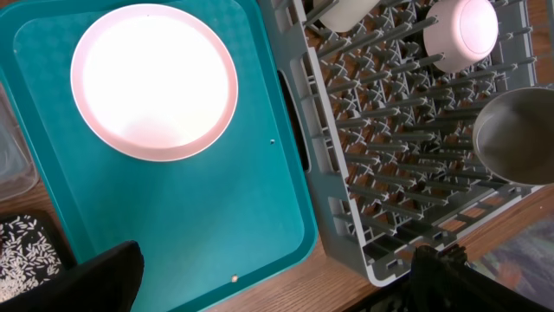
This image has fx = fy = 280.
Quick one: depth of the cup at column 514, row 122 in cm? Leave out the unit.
37.5

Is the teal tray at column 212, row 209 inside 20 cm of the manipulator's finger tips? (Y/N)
N

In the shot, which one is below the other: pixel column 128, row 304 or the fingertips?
pixel column 128, row 304

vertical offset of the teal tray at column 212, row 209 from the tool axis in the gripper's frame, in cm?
down: 16.3

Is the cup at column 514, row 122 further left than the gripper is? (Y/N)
N

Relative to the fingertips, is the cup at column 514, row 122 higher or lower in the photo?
higher

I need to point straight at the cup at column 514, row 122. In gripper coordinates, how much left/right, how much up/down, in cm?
right: 31.9, down: 5.2

